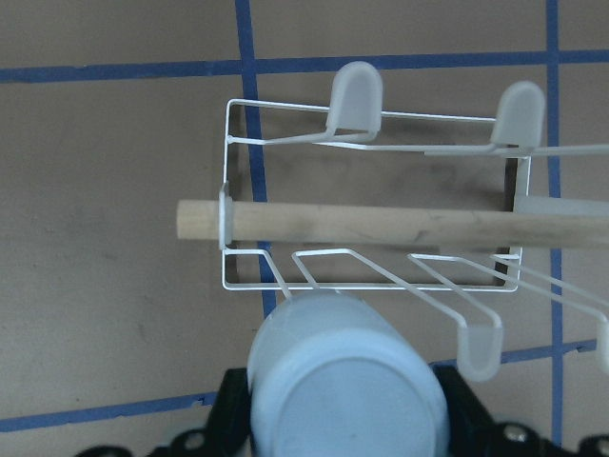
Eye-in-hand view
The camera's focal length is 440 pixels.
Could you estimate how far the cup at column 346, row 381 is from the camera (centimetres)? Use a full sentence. The z-distance from the camera to the cup at column 346, row 381 is 12.5 cm.
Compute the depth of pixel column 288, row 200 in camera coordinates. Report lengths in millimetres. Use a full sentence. In camera coordinates, pixel column 288, row 200 has a depth of 323 mm.
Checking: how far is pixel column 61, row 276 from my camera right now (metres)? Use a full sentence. The z-distance from the camera to pixel column 61, row 276 is 0.307 m.
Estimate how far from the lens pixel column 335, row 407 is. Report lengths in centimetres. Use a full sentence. From the lens, pixel column 335, row 407 is about 12.4 cm away.
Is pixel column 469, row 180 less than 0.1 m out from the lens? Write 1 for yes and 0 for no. 0
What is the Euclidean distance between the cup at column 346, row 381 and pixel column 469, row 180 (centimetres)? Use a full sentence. The 3D distance between the cup at column 346, row 381 and pixel column 469, row 180 comes to 26.0 cm.
